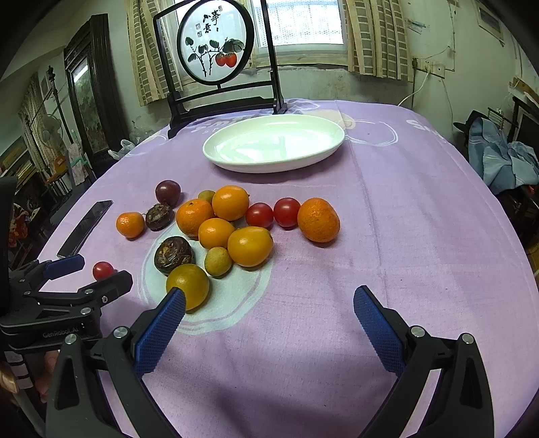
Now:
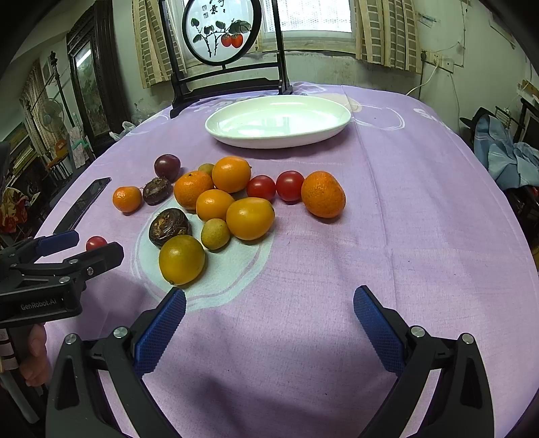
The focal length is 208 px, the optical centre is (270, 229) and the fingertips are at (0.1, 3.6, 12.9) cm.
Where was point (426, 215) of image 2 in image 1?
[419, 232]
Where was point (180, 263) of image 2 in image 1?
[187, 291]
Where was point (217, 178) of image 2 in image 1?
[217, 207]
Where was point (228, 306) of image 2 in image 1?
[233, 329]
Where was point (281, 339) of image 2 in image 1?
[282, 358]
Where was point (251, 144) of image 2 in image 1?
[249, 169]
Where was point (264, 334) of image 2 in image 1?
[266, 354]
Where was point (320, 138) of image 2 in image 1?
[315, 161]
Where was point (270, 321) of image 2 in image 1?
[272, 341]
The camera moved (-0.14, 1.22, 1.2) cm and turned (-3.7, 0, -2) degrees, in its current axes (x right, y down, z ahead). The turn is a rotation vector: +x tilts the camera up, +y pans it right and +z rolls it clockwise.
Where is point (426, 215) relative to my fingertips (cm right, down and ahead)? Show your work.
In image 1: (419, 232)
Lens distortion: too large to triangulate
Depth ≈ 17.5 cm
Right of the camera ≈ 16.6 cm
Down from the camera ≈ -1.6 cm
From the fingertips = (right, down, depth) - fingertips = (16.6, -1.6, 17.5) - (0.1, 3.6, 12.9) = (16.5, -5.2, 4.6) cm
If I closed now, would that point be between the fingertips? no
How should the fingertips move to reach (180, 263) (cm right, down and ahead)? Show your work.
In image 1: (187, 291)
Lens distortion: too large to triangulate
Depth ≈ 14.5 cm
Right of the camera ≈ -6.8 cm
Down from the camera ≈ 2.6 cm
From the fingertips = (right, down, depth) - fingertips = (-6.8, 2.6, 14.5) - (0.1, 3.6, 12.9) = (-6.9, -1.0, 1.6) cm
If I closed now, would that point be between the fingertips? no
